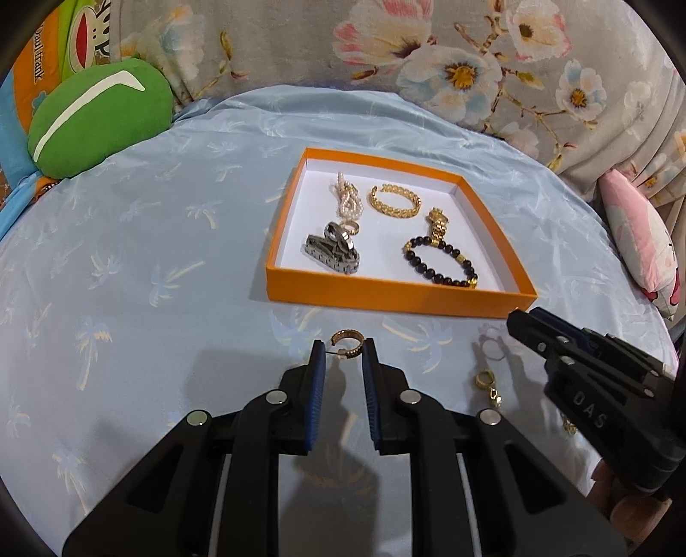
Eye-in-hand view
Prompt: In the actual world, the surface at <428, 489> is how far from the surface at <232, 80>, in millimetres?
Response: 644 mm.

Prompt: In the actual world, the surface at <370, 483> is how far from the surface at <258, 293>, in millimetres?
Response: 136 mm.

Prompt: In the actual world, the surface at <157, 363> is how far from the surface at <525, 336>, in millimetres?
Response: 223 mm.

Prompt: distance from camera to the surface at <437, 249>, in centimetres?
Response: 23.8 cm.

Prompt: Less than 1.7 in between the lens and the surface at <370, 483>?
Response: No.

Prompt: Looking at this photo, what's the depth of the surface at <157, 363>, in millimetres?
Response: 123 mm.

